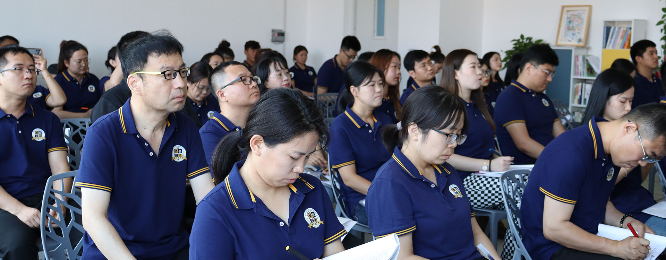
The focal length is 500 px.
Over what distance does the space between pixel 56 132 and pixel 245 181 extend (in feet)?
5.31

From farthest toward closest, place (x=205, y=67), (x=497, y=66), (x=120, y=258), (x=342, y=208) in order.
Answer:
(x=497, y=66) > (x=205, y=67) > (x=342, y=208) > (x=120, y=258)

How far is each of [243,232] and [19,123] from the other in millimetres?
1725

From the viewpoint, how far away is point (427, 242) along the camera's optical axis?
1687 mm

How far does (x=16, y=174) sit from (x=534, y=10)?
6.93 meters

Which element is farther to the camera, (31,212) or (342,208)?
(342,208)

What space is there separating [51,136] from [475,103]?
2.45m

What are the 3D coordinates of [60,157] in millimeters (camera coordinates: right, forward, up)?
(-1360, 2490, -139)

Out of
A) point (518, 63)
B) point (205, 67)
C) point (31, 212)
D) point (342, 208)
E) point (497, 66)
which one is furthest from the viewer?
point (497, 66)

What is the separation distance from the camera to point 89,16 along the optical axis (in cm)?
544

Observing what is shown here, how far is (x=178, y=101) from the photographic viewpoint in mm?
1695

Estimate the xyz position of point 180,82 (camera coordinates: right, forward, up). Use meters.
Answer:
(-0.52, 1.69, 0.16)

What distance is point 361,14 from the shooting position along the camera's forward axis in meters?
7.56

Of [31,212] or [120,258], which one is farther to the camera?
[31,212]

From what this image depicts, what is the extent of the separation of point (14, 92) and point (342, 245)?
1915 millimetres

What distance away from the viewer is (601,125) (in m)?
2.00

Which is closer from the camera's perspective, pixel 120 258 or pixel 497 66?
pixel 120 258

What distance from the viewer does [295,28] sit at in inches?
302

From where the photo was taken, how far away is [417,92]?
1834 mm

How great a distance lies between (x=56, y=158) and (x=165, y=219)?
3.52ft

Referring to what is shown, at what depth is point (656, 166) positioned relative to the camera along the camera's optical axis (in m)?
2.85

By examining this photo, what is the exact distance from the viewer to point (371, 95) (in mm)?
2852

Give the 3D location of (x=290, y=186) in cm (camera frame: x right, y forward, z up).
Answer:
(-12, 143, -16)
